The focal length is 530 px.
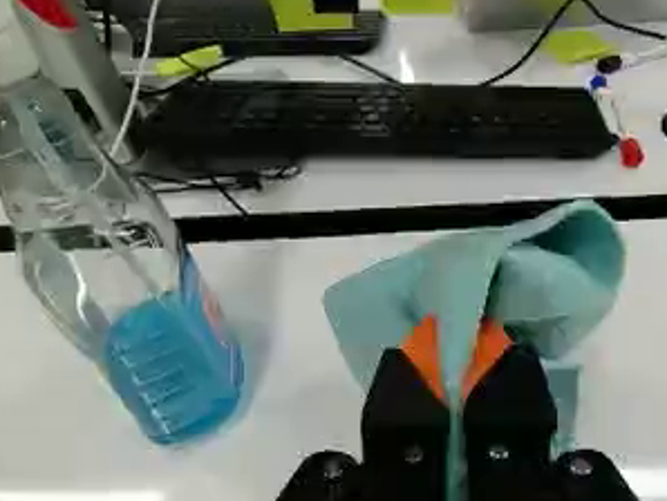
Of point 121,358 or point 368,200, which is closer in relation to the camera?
point 121,358

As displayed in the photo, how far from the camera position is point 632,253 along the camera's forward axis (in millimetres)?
386

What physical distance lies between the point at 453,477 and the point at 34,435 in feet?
1.055

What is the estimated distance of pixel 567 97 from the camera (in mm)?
508

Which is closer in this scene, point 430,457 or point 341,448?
point 430,457

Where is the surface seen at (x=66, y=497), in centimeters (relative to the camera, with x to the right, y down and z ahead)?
(-14.2, 13.6, 33.4)

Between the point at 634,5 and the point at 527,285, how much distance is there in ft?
2.171

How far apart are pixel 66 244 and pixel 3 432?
0.175 m

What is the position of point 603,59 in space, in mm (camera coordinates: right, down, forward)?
(312, -225, 567)

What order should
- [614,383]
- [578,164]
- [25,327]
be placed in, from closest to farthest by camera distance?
[614,383]
[25,327]
[578,164]

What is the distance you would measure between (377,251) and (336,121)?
0.488 ft

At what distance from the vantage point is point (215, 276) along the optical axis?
443 mm

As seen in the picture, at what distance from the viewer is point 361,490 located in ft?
0.406

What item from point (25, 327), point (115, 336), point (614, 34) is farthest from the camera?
point (614, 34)

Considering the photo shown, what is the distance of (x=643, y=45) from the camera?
60.6 centimetres

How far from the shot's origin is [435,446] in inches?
4.98

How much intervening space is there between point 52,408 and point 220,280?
0.130m

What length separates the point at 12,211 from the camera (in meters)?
0.258

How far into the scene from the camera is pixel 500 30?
68.3cm

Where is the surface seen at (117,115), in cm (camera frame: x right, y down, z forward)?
(-17.7, -11.6, 50.3)

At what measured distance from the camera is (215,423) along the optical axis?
344 mm

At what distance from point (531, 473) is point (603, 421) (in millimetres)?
222
